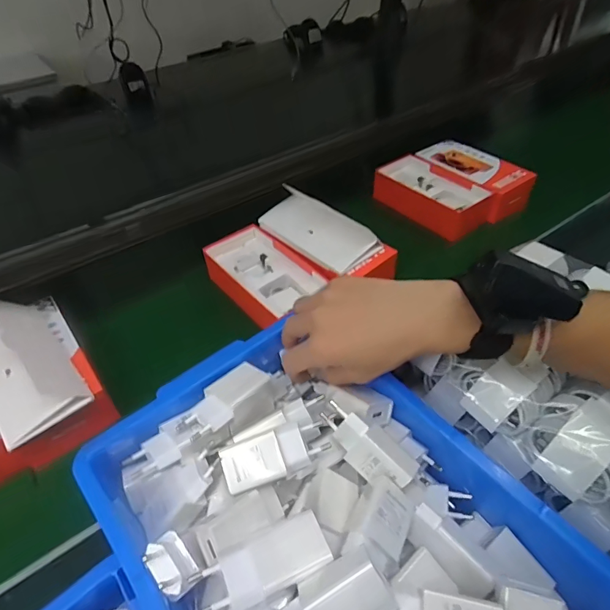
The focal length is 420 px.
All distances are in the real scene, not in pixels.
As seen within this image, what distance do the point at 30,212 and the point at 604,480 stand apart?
1.219 m

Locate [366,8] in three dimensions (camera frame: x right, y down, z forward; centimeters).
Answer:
(20.0, -96.0, 137.4)

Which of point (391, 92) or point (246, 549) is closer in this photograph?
point (246, 549)

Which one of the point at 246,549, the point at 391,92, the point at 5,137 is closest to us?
the point at 246,549

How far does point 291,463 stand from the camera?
32.1cm

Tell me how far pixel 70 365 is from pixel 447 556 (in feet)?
1.278

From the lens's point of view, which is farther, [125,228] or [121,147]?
[121,147]

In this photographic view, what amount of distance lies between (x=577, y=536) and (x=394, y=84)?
1.428 m

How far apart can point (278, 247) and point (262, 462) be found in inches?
13.21

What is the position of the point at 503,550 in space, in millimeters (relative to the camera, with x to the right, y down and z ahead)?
(144, 179, 309)

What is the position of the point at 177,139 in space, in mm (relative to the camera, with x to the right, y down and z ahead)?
(-332, -431, 1102)

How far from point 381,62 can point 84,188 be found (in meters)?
1.011

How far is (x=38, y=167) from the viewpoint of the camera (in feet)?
3.406

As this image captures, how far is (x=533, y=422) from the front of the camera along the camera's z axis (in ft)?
1.098

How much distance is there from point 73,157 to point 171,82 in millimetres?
307

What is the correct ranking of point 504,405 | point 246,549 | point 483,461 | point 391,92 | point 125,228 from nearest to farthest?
point 246,549, point 483,461, point 504,405, point 125,228, point 391,92

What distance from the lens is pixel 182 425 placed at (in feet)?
1.134

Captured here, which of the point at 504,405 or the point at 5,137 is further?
the point at 5,137

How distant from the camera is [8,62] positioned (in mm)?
986

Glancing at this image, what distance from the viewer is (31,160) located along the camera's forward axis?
1.032 meters

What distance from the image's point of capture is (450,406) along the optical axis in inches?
15.23

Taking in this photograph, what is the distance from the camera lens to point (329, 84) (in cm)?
146.6

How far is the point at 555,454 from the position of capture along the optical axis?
1.051 ft
